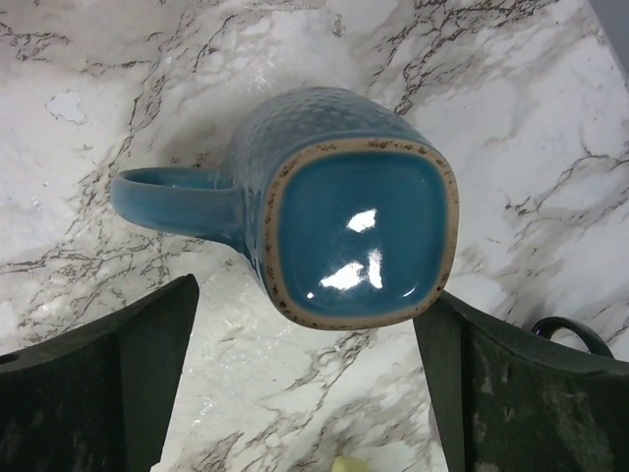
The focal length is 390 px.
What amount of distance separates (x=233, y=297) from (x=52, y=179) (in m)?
0.101

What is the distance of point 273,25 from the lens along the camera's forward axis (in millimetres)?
171

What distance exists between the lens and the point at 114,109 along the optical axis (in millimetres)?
171

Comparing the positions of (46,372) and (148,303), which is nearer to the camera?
(46,372)

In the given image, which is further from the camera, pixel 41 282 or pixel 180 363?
pixel 41 282

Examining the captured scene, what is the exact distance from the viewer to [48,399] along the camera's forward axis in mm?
69

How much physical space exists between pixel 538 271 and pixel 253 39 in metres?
0.205

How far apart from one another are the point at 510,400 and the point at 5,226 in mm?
214

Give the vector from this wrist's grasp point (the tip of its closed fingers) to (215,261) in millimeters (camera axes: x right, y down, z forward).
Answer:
(-47, -8, 50)

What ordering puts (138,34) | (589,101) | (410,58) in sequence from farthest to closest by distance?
(589,101) → (410,58) → (138,34)

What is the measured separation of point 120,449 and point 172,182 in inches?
3.85

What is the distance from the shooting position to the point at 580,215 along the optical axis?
0.740ft

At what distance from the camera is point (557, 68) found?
197mm

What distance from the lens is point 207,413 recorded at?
225mm

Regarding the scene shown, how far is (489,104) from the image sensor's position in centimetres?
19.7

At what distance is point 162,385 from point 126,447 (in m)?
0.023

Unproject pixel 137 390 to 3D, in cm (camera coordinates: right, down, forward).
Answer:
(-4.8, 4.1, 10.2)

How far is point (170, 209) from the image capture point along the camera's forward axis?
0.112 m

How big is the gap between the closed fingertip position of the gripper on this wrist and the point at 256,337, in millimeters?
80

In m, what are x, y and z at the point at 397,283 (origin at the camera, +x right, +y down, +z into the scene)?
(0.020, 0.011, 0.098)

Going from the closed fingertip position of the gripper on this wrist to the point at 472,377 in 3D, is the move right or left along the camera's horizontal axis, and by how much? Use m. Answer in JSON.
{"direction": "right", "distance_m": 0.043}

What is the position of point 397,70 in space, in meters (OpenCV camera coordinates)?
(0.039, -0.081, 0.185)

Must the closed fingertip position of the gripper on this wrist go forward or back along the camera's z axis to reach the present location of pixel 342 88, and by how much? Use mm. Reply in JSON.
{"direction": "forward", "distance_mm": 33}

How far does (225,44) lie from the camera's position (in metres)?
0.170

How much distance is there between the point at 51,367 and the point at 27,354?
0.015 m

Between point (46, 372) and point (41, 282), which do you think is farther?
point (41, 282)

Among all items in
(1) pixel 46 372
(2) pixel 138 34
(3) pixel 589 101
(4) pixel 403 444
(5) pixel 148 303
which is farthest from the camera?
(4) pixel 403 444
